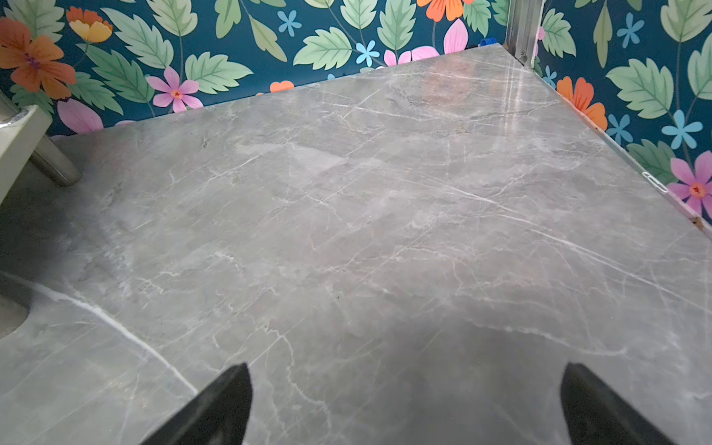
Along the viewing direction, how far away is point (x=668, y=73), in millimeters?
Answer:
It's roughly 231 mm from the lens.
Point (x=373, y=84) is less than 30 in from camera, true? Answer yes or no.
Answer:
yes
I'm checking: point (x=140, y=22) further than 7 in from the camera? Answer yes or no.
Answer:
yes
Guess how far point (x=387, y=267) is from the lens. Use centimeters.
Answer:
Looks like 21.6 cm.
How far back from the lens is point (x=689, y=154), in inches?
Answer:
I'd estimate 9.1 in.
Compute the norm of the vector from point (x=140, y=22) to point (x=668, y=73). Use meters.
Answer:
Roughly 0.549 m in a straight line.
